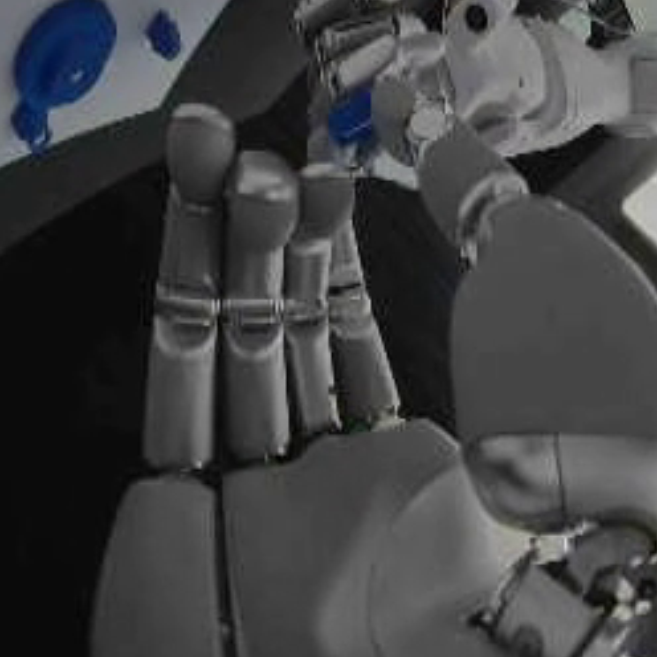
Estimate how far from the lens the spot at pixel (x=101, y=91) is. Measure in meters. Approx. 0.213 meters.
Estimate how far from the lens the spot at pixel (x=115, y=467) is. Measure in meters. Approx. 0.546 meters.
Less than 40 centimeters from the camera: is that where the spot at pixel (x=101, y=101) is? Yep.
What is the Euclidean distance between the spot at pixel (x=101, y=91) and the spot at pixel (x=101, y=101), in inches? Approx. 0.5 inches.
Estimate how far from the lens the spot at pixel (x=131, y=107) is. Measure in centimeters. Approx. 26.9 centimeters.
